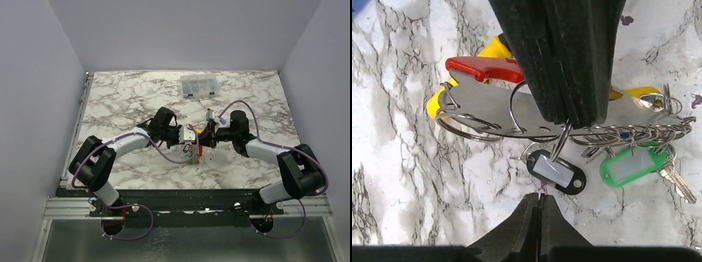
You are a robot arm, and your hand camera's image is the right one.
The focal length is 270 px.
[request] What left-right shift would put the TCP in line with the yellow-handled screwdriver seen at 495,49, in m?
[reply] 0.036 m to the left
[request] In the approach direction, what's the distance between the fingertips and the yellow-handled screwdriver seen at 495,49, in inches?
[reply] Approx. 4.6 in
